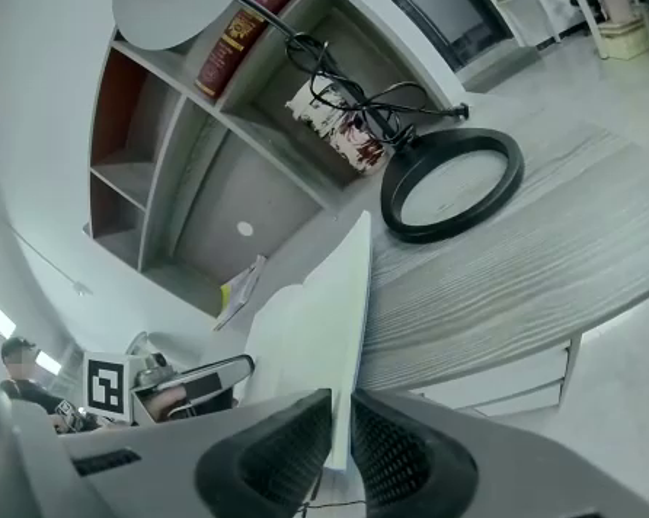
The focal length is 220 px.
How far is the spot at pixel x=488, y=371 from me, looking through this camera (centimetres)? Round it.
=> Approximately 8 cm.
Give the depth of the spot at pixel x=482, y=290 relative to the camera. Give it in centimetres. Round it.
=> Approximately 11 cm.
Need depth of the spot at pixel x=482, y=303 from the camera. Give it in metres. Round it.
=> Approximately 0.10 m.
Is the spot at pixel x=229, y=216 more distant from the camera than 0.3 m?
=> Yes.
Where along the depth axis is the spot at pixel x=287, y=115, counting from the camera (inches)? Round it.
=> Approximately 17 in.
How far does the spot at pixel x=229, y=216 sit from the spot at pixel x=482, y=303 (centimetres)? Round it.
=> Approximately 65 cm.
